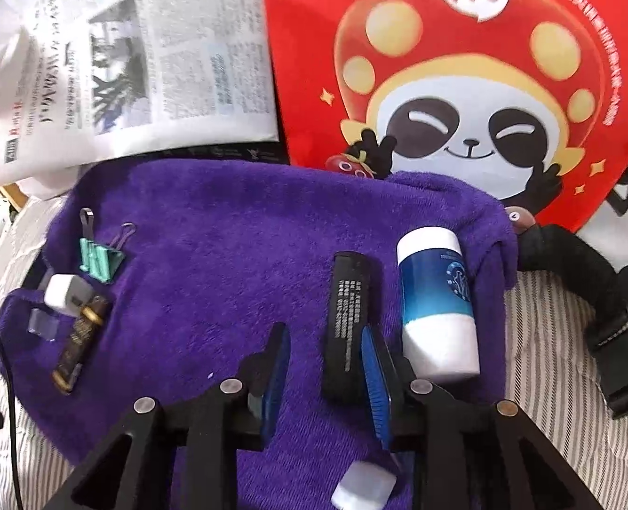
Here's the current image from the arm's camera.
Quick one: depth of point 358,429? Answer in cm. -> 12
How far does the camera sit from point 116,282? Answer in cm. -> 18
what is distance of point 385,376 to the camera
Answer in cm. -> 8
Now determine: point 253,483 or point 362,195, which is farther from the camera? -> point 362,195
